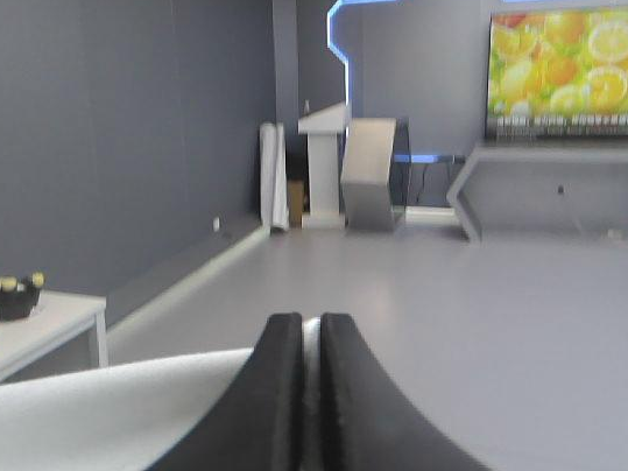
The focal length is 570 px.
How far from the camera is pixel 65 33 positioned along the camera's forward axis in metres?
2.418

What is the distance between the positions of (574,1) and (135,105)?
2564 millimetres

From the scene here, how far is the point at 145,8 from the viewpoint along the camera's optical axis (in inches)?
111.33

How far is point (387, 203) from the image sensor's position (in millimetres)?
3744

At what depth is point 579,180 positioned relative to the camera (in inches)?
138.62

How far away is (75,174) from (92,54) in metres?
0.551

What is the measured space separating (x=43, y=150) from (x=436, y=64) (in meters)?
2.422

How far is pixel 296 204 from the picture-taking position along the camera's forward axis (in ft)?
13.674

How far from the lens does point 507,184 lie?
366.1 centimetres

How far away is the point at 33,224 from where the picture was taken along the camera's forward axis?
2408mm

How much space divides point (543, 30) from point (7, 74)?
9.504ft

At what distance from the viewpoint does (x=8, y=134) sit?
7.354ft

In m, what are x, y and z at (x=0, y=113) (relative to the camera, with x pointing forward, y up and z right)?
(2.197, 0.472, -1.213)

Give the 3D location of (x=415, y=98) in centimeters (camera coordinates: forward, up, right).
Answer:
(377.2, 90.4, 66.8)

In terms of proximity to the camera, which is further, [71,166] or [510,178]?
[510,178]

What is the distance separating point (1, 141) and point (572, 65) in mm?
3071

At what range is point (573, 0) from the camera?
334.6 centimetres

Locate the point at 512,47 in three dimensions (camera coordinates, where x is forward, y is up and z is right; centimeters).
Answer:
(350.2, 115.0, 120.7)

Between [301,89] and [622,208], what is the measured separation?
2.185 meters

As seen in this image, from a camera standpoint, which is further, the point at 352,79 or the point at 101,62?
the point at 352,79

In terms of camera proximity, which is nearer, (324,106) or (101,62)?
(101,62)
